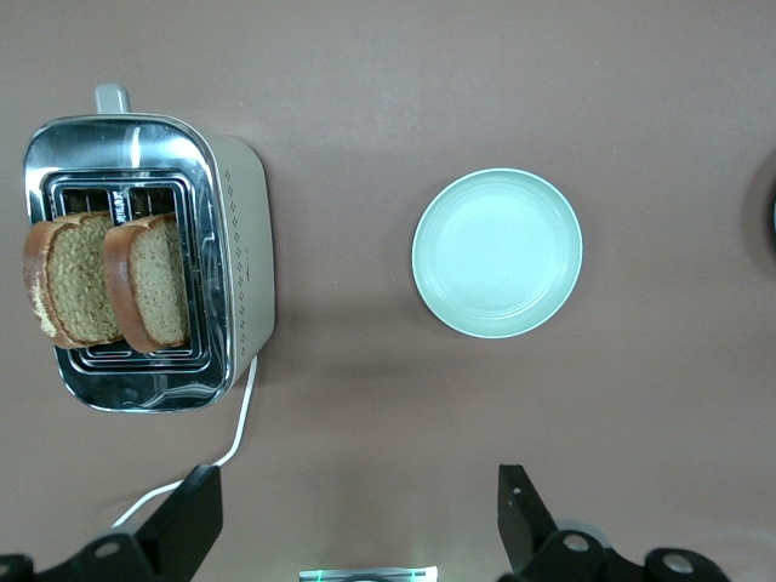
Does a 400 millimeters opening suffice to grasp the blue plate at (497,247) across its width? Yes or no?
yes

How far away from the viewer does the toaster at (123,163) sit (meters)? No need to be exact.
0.36 meters

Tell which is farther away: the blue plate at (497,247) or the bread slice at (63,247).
the blue plate

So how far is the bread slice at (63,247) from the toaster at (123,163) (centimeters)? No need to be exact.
8 centimeters

